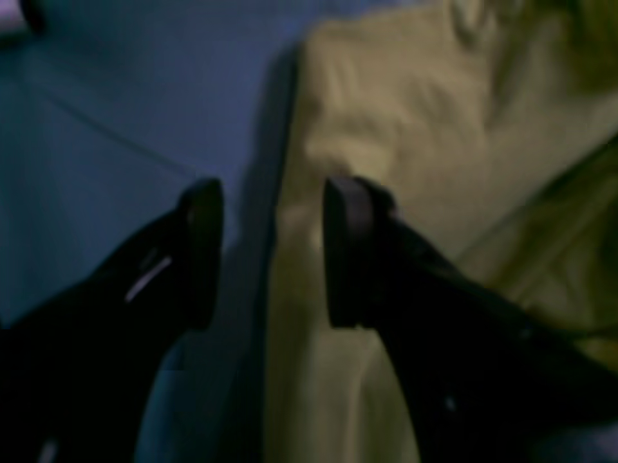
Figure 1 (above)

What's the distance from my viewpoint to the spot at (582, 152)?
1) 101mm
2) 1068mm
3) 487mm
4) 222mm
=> 4) 222mm
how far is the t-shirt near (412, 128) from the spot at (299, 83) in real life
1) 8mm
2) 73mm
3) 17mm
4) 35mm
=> 2) 73mm
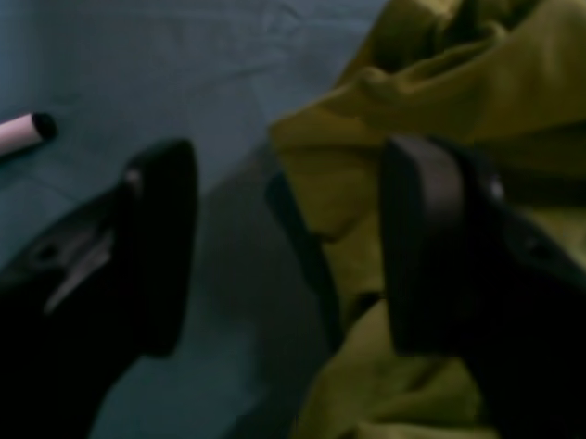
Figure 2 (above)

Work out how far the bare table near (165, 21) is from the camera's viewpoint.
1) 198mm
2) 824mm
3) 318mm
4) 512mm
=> 3) 318mm
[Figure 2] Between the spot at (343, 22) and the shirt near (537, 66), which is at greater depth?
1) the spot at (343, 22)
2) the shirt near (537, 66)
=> 1) the spot at (343, 22)
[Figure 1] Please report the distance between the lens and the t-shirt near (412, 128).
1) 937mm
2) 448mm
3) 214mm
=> 3) 214mm
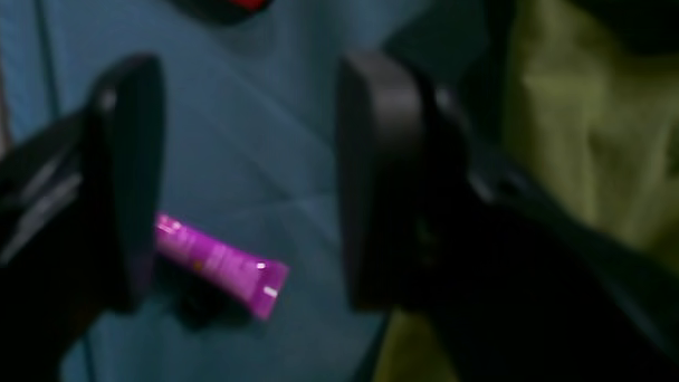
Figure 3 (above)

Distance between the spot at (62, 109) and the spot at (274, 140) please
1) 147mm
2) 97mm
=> 2) 97mm
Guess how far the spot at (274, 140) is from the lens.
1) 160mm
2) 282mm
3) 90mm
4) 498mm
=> 2) 282mm
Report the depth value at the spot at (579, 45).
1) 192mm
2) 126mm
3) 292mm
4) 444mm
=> 3) 292mm
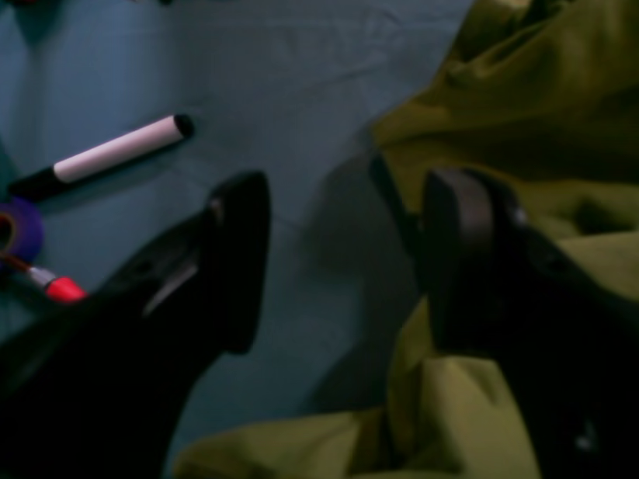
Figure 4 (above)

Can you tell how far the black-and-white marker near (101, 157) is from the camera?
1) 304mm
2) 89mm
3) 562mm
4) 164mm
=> 1) 304mm
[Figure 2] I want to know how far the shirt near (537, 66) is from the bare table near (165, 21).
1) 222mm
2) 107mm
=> 1) 222mm
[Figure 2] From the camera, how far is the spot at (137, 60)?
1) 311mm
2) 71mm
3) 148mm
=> 1) 311mm
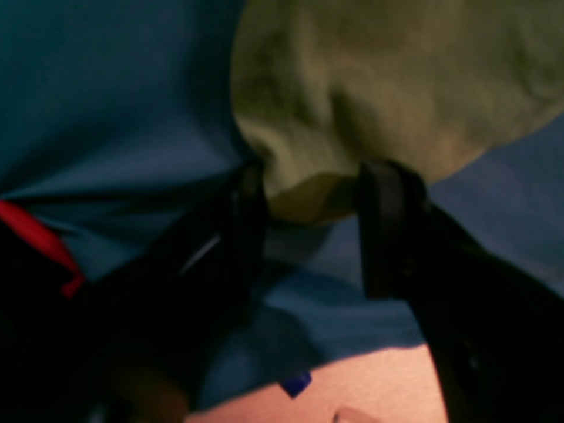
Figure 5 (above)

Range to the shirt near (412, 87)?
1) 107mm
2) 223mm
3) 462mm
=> 1) 107mm
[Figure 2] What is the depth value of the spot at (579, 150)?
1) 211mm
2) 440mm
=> 1) 211mm
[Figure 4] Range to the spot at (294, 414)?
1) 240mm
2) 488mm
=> 1) 240mm
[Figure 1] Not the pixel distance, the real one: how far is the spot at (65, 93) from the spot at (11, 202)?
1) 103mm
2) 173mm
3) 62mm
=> 3) 62mm
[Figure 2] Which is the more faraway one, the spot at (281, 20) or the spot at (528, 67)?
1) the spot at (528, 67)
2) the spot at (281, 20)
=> 2) the spot at (281, 20)
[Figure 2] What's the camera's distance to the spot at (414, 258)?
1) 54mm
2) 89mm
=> 2) 89mm
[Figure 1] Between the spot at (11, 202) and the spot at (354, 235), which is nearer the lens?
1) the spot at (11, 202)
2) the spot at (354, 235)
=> 2) the spot at (354, 235)
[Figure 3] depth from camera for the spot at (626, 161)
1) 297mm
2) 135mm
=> 1) 297mm
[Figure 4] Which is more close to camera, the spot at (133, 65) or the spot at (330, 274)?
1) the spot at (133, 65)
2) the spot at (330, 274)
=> 2) the spot at (330, 274)
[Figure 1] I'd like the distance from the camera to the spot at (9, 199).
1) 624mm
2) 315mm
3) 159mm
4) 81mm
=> 3) 159mm
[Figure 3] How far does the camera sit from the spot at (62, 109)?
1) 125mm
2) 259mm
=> 2) 259mm
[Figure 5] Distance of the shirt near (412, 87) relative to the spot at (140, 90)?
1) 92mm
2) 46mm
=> 1) 92mm
